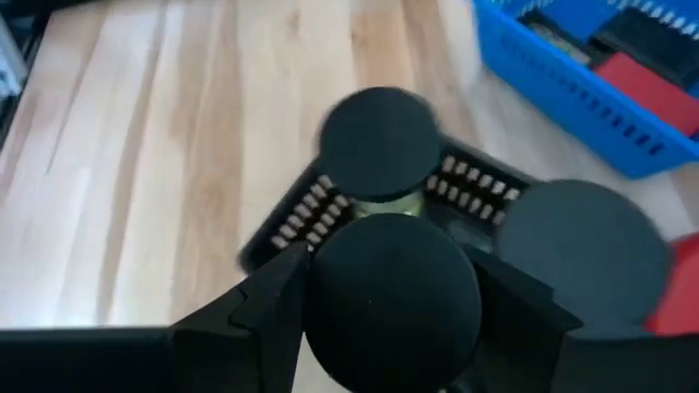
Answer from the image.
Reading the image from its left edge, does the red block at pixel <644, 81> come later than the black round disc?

yes

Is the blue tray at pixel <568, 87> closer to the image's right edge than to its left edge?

yes

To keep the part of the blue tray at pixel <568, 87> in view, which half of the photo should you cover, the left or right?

left

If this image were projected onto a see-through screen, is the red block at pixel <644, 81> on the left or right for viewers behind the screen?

left

